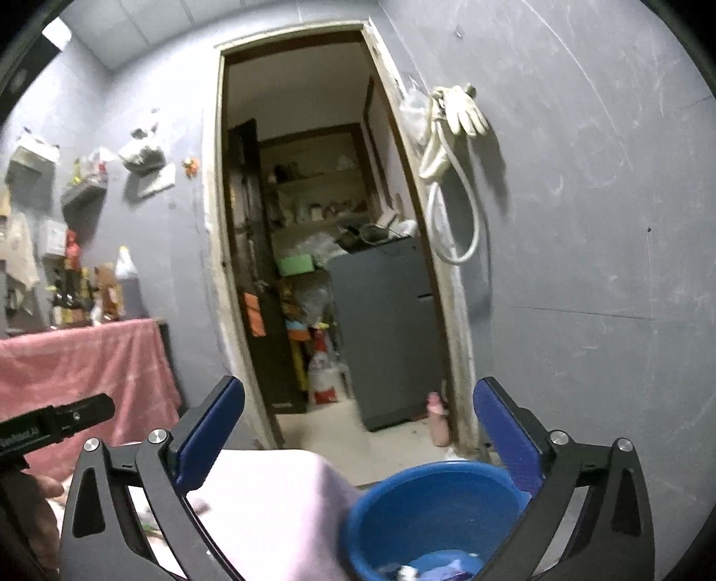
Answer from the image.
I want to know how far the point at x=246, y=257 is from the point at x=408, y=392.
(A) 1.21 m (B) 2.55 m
(A) 1.21 m
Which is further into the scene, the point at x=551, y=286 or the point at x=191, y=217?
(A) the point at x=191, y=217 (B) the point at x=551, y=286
(A) the point at x=191, y=217
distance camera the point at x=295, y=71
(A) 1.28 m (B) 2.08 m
(A) 1.28 m
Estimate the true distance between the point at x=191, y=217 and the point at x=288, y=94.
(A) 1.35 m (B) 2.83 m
(A) 1.35 m
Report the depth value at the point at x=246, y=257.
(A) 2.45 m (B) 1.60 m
(B) 1.60 m
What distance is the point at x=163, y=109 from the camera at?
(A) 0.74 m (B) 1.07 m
(A) 0.74 m
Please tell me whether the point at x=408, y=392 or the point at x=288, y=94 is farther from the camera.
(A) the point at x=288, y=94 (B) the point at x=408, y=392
(A) the point at x=288, y=94
